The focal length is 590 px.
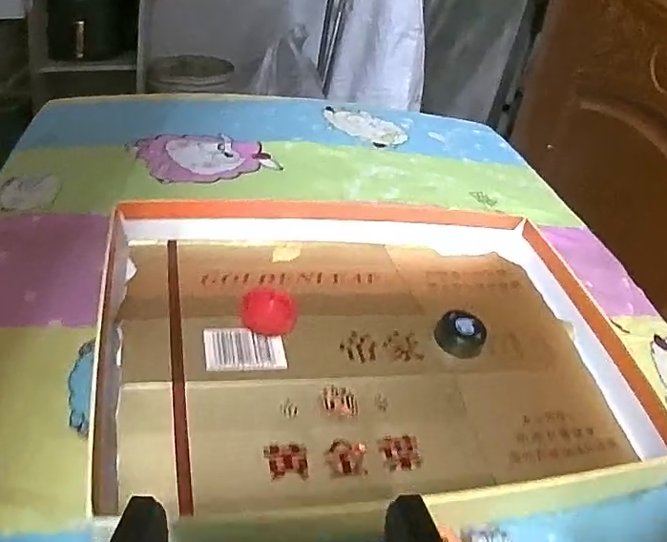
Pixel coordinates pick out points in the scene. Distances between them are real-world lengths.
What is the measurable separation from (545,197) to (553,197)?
0.044ft

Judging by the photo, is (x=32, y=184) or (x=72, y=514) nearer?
(x=72, y=514)

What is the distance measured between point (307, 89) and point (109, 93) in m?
0.65

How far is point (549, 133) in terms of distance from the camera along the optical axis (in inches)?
43.02

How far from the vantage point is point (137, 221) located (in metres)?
0.36

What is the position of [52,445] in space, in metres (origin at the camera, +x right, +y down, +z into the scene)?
(-0.128, 0.077, 0.236)

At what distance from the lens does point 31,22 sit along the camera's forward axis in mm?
1403

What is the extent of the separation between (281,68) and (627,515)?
128.8 centimetres

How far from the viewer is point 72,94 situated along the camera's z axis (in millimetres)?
1616

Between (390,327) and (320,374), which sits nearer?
(320,374)

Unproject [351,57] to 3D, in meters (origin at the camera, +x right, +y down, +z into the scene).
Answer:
(0.057, -0.580, 1.517)

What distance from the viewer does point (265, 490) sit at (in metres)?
0.24

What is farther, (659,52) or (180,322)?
(659,52)

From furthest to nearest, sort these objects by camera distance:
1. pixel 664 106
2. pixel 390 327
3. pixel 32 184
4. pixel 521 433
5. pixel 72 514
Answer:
pixel 664 106, pixel 32 184, pixel 390 327, pixel 521 433, pixel 72 514

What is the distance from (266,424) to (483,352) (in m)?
0.14

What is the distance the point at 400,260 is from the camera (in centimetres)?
41.0

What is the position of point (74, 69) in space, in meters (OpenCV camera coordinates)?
(-0.747, -0.628, 1.559)

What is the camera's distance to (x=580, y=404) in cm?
32.3

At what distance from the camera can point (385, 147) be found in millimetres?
587

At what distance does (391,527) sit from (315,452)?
6.23 inches

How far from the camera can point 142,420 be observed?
0.25 m

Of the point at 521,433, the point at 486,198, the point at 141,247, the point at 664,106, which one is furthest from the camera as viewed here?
the point at 664,106

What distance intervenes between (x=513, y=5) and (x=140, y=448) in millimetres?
1488
